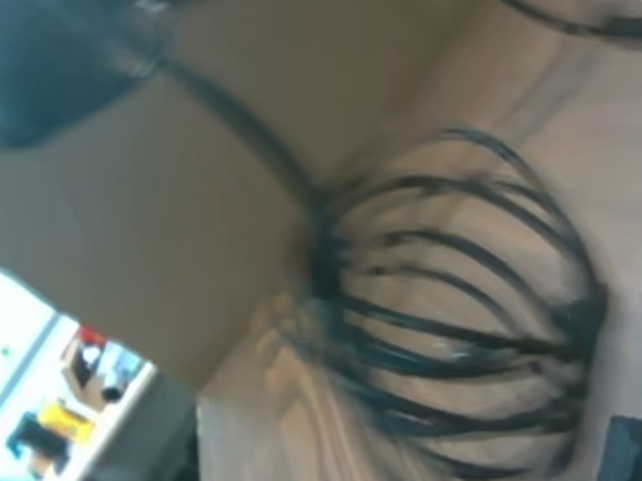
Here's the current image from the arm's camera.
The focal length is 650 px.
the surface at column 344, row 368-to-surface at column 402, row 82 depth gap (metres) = 0.336
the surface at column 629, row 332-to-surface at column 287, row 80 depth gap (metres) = 0.572
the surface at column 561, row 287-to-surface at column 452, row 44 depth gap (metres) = 0.480
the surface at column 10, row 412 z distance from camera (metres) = 2.434
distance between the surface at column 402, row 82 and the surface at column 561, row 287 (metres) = 0.597
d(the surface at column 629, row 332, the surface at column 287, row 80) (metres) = 0.671
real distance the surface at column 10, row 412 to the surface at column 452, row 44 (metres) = 2.252
